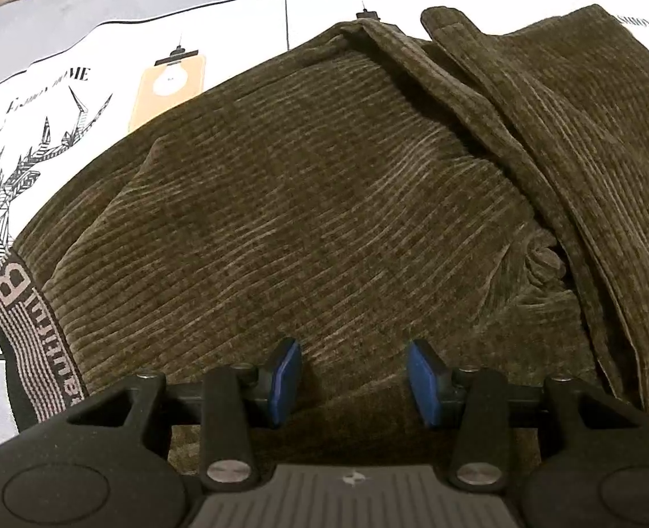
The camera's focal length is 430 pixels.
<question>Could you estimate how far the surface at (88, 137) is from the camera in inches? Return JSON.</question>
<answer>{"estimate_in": 11.5}</answer>
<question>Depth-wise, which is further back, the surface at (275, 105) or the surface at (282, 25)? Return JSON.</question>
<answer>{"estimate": "surface at (282, 25)"}</answer>
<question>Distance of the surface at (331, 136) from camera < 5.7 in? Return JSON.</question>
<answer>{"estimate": false}</answer>
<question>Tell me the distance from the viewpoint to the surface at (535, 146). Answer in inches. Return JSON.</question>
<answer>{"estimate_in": 7.2}</answer>
